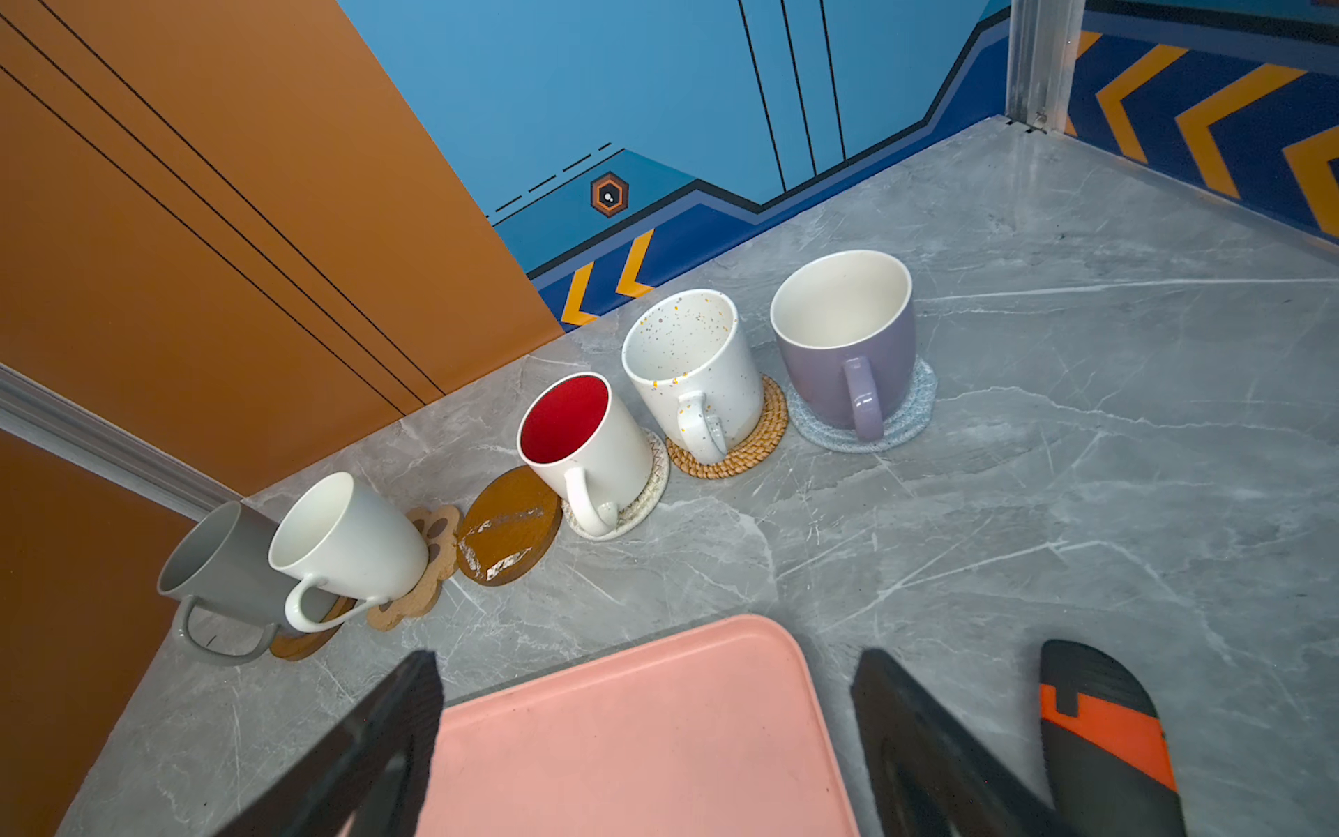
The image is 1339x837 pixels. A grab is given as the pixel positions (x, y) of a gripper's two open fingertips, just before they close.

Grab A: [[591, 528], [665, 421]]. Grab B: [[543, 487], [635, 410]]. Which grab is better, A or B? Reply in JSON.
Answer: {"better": "B", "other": "slips"}

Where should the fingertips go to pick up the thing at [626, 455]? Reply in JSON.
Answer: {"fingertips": [[545, 490], [634, 408]]}

